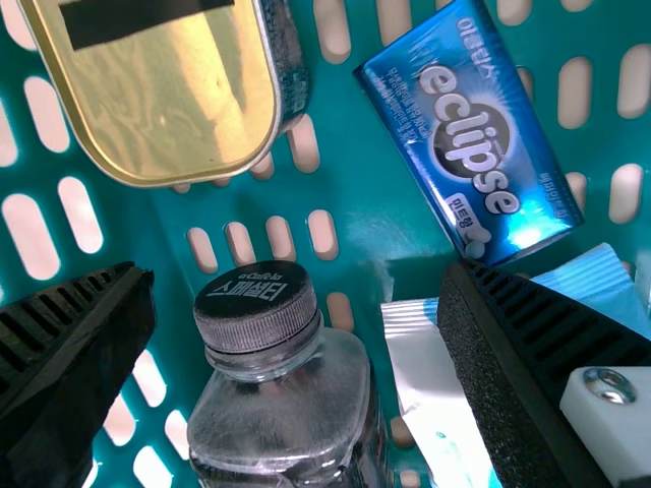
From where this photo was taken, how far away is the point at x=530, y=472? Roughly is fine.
7 centimetres.
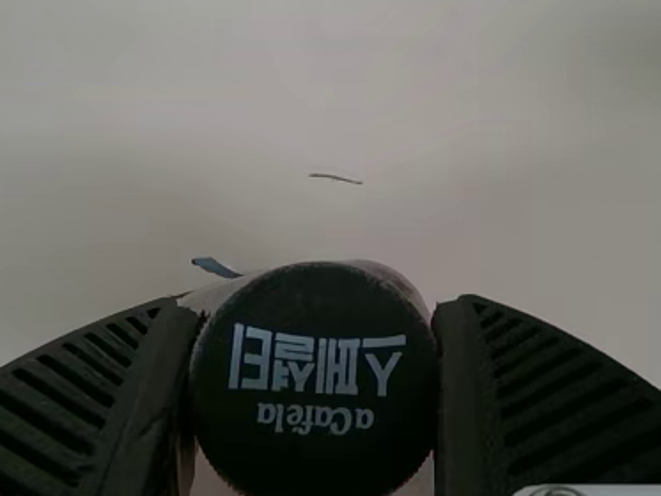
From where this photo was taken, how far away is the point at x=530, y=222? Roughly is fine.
30 centimetres.
